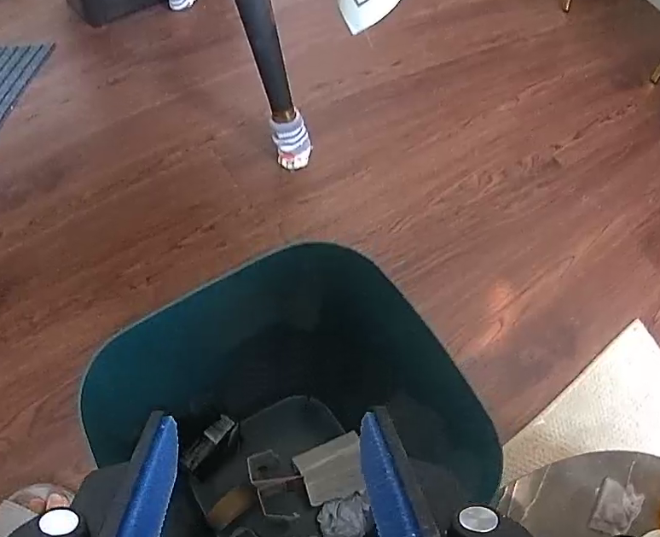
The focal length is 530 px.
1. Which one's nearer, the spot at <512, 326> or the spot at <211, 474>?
the spot at <211, 474>
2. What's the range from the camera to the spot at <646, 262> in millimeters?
736 millimetres
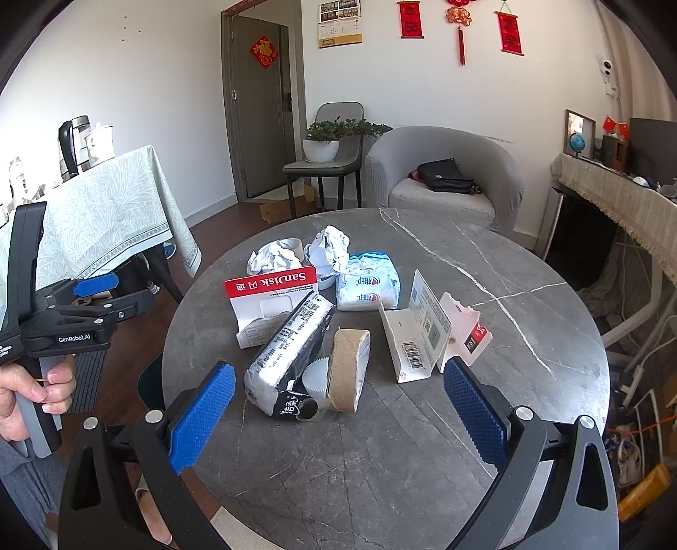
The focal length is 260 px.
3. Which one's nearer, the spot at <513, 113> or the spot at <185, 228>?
the spot at <185, 228>
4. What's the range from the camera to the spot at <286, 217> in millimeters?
1826 millimetres
